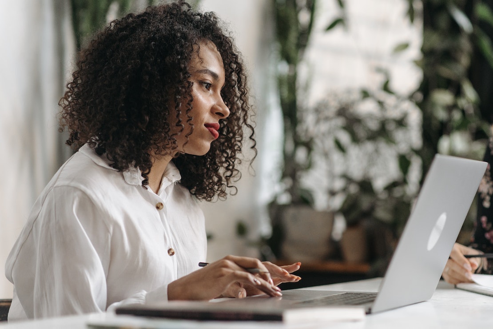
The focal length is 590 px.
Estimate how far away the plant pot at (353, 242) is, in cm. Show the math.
Edge pixels: (353, 226), (353, 264)
Actual size ≈ 21.1 cm
Apparent size = 264 - 226 = 38 px
Distance = focal length · actual size / apparent size = 590 · 21.1 / 38 = 327.6 cm
